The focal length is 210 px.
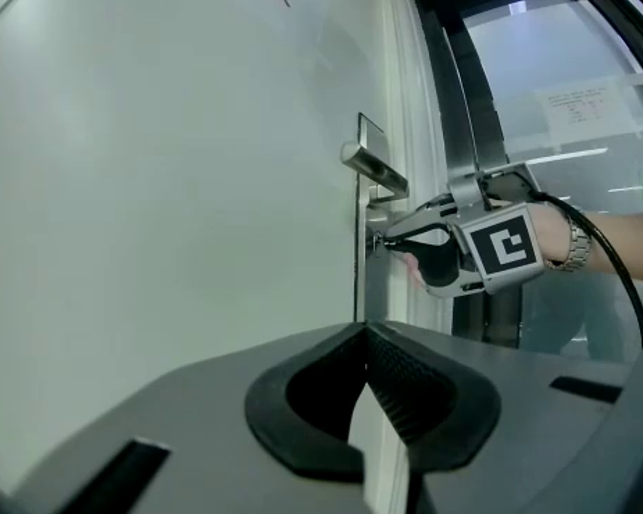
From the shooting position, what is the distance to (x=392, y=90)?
0.319 meters

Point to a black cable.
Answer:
(622, 272)

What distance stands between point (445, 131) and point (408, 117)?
0.304 m

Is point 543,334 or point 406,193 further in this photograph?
point 543,334

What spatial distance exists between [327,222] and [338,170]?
7.1 cm

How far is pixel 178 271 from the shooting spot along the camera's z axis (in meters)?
0.142

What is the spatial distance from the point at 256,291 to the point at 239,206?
2.87 inches

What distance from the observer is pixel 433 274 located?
19.4cm

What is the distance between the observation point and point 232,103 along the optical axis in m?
0.154

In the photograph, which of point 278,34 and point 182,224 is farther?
point 278,34

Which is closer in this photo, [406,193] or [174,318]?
[174,318]

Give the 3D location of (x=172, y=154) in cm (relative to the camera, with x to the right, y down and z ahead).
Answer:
(-11.2, -6.9, 13.1)

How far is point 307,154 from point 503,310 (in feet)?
2.261

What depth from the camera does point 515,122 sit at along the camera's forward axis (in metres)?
0.417

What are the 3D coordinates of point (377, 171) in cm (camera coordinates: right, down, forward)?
(5.4, -8.5, 19.2)

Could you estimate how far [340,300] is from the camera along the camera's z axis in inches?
10.00

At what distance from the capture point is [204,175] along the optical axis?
0.490ft

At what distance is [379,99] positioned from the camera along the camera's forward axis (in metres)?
0.307
